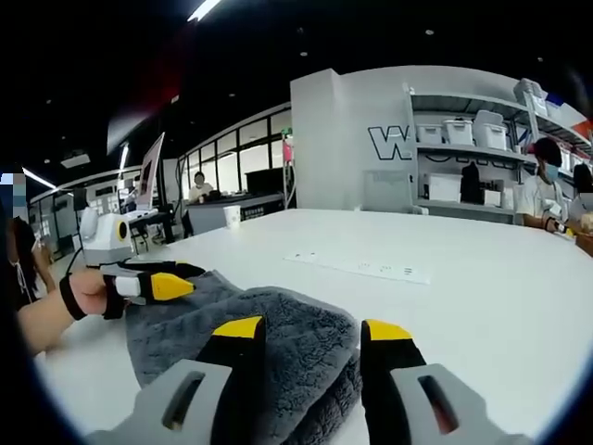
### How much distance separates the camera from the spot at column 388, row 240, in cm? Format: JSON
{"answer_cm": 48.0}

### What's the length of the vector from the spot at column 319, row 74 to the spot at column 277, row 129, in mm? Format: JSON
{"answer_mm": 1576}

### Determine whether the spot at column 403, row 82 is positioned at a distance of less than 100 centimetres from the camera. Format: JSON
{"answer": false}

